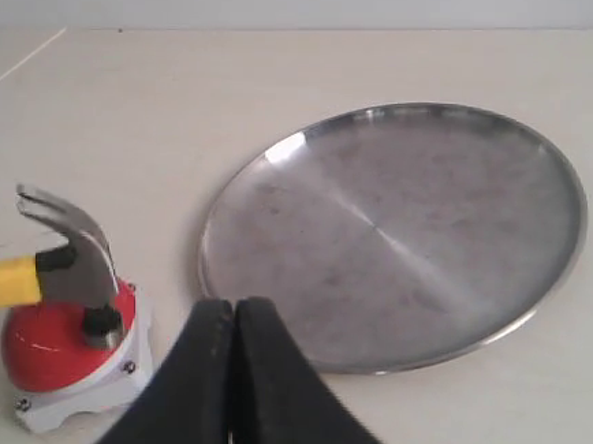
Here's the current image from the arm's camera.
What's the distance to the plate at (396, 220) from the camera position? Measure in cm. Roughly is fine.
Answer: 46 cm.
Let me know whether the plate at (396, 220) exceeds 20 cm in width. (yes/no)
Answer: Yes.
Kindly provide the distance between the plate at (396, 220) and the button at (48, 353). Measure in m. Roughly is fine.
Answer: 0.24 m.
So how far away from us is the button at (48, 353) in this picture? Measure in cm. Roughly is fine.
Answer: 39 cm.
